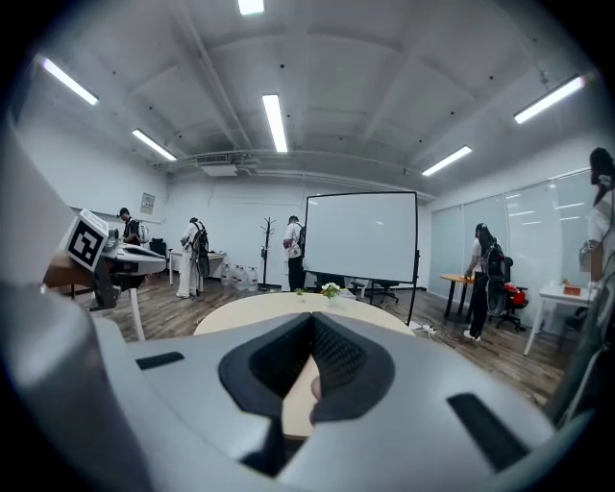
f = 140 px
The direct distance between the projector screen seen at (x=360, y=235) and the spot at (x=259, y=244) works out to 9.0 ft.
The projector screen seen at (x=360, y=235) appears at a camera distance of 4.7 ft.
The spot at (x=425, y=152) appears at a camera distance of 8.9 ft.
